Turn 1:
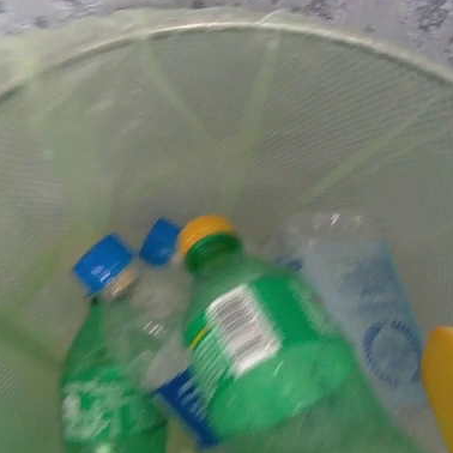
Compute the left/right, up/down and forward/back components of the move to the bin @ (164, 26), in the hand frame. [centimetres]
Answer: left: 1.0 cm, then up: 4.6 cm, then forward: 13.5 cm
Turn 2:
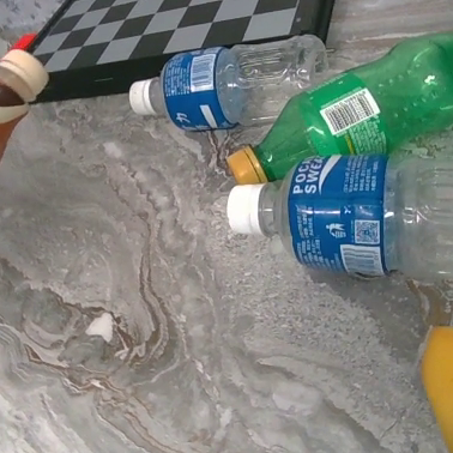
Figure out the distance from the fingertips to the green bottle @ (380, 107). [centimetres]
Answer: ~22.4 cm
